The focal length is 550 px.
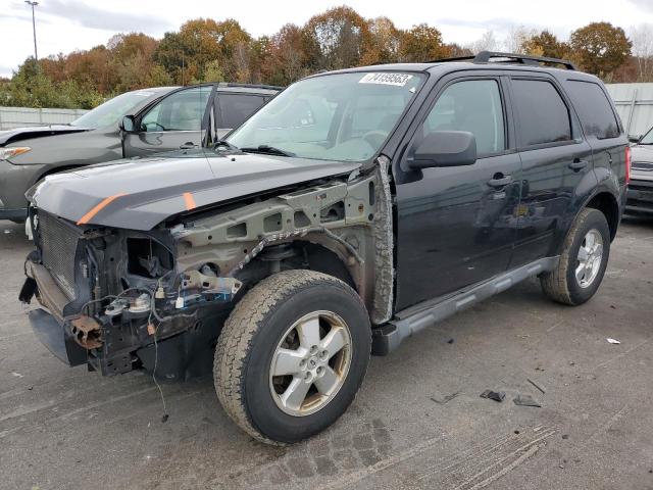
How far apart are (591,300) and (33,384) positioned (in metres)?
4.61

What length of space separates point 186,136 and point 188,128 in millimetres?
163

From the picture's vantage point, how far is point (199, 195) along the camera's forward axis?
7.92 feet

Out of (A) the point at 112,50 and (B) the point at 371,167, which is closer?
(B) the point at 371,167

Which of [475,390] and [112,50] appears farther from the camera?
[112,50]

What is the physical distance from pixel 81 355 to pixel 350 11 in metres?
53.9

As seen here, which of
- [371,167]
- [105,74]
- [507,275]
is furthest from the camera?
[105,74]

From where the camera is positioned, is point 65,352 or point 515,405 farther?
point 515,405

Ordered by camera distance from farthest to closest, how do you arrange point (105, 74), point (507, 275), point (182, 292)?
point (105, 74) > point (507, 275) > point (182, 292)

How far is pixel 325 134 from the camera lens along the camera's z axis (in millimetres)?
3467

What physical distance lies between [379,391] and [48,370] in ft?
7.01

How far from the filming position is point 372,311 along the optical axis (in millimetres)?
3174

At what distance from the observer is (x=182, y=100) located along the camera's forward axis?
7.04 meters

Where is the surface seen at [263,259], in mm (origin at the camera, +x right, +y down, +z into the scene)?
(-312, 73, 2748)

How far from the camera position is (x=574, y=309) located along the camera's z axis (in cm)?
487

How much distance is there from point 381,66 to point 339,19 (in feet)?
163

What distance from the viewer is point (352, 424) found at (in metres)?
3.02

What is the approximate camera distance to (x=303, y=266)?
3.01 meters

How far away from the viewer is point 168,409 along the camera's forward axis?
3152mm

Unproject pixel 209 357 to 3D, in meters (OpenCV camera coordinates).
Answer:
(-0.58, 0.56, 2.77)

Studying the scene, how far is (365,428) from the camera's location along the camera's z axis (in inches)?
117

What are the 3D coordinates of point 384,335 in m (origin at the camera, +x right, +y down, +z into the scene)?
(0.32, 0.51, 3.11)

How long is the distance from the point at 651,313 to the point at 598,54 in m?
55.4
